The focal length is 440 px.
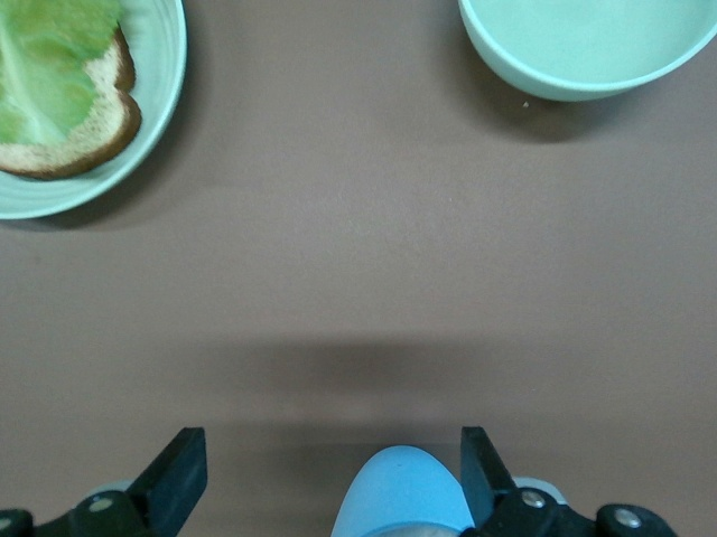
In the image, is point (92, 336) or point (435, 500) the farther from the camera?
point (92, 336)

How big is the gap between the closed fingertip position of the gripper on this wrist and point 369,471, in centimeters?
8.1

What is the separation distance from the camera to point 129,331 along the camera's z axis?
26.3 centimetres

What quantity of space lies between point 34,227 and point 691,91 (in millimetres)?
403

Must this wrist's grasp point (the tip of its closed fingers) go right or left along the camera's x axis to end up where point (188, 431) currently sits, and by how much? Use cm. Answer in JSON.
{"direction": "left", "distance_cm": 4.7}

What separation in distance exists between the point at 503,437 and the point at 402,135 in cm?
18.9

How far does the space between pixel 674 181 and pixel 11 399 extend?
0.421 m

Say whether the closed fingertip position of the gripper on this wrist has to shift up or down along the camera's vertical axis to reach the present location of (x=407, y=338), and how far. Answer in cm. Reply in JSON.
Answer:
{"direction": "up", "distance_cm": 2.4}

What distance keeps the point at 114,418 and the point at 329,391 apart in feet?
0.437

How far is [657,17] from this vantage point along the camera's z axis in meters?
0.229

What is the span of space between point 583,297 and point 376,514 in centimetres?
16.9

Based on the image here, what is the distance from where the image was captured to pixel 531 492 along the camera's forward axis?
0.345 feet

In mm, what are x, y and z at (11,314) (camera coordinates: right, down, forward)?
(-216, 26, 265)

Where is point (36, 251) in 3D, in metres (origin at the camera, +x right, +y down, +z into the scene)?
(-0.201, -0.014, 0.265)

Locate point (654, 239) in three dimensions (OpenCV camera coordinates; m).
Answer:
(0.172, -0.020, 0.253)

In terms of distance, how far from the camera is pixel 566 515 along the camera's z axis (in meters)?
0.102

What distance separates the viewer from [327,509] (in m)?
0.259

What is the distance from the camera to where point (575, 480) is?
25.4cm

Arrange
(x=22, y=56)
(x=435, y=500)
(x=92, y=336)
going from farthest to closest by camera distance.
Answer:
(x=92, y=336) > (x=22, y=56) > (x=435, y=500)

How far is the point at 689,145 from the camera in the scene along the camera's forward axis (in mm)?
253

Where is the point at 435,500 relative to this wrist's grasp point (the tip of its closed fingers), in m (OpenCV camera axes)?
(0.041, 0.035, 0.019)

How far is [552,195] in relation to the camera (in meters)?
0.255

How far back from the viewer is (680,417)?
252mm

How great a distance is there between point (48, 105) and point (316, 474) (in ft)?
0.815

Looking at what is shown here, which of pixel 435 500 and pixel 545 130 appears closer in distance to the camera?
pixel 435 500

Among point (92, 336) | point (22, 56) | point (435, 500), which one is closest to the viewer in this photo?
point (435, 500)
